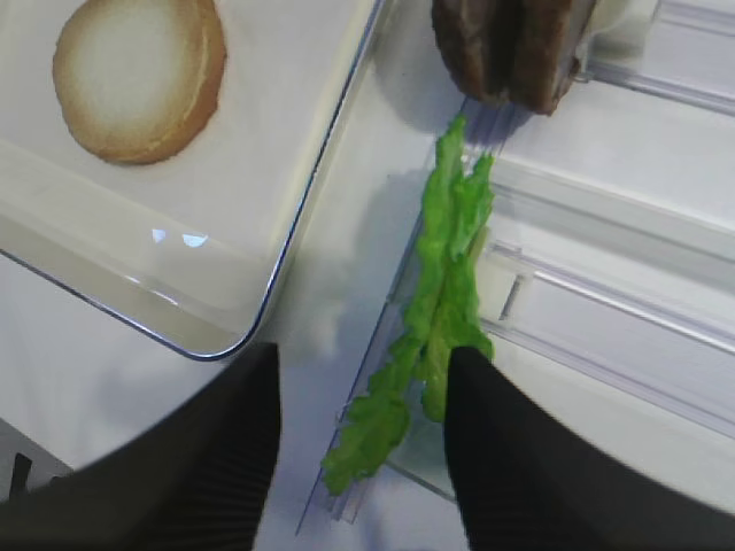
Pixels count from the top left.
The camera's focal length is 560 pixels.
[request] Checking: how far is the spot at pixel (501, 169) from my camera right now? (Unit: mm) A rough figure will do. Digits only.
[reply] 233
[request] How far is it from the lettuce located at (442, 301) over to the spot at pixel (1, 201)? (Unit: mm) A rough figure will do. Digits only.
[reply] 299
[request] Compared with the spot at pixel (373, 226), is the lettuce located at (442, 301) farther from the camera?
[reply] nope
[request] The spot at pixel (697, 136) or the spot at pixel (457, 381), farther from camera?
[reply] spot at pixel (697, 136)
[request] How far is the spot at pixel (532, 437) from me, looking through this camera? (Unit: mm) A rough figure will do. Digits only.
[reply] 81
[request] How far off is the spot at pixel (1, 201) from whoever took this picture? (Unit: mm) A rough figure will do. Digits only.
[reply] 328
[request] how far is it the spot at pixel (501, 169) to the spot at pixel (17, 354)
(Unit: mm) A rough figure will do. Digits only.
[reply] 281
